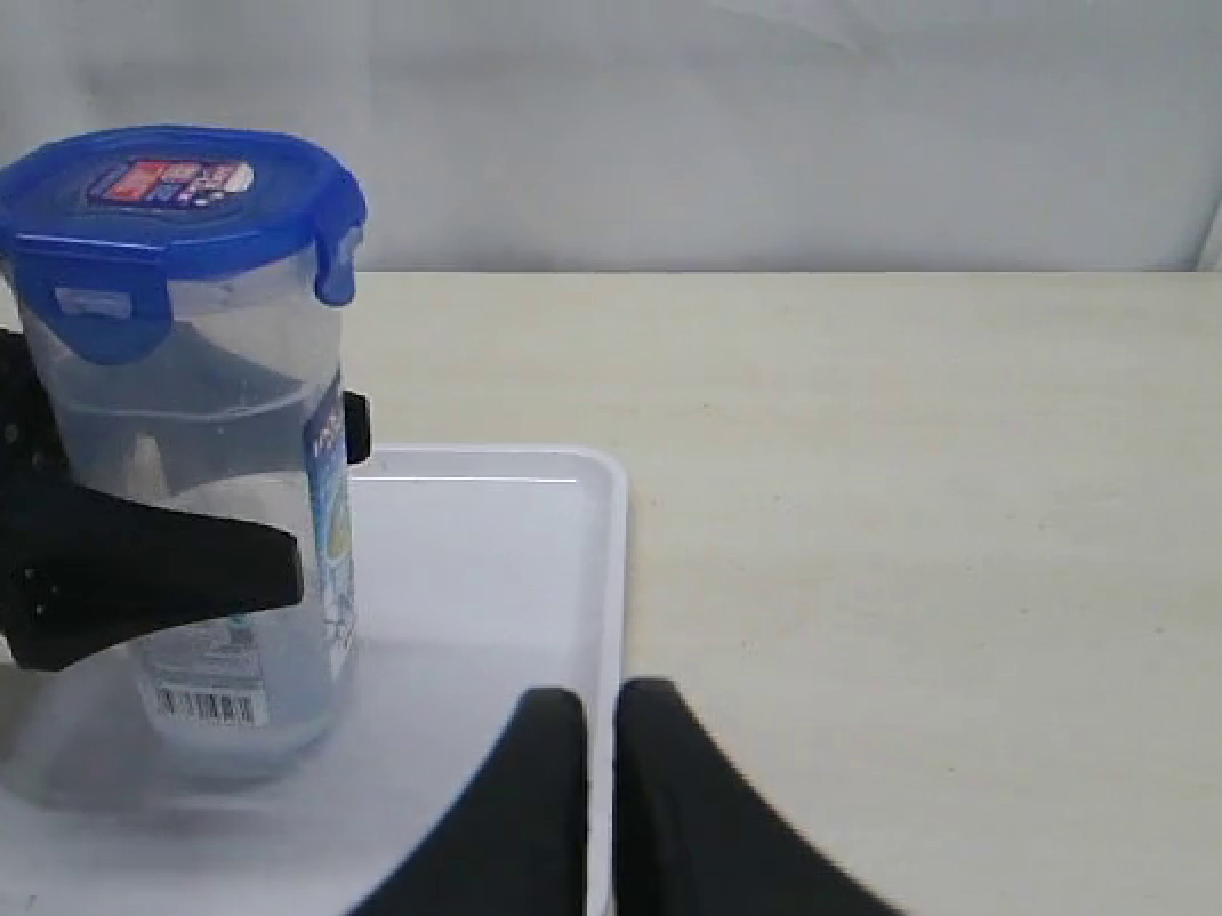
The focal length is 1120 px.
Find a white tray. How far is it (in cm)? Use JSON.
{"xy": [83, 866], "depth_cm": 34.3}
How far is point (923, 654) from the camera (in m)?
0.408
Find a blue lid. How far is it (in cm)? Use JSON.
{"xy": [117, 211], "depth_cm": 26.0}
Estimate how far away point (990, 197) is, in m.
0.657
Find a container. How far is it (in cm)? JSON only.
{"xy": [174, 261], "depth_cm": 24.6}
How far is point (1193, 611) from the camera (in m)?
0.423
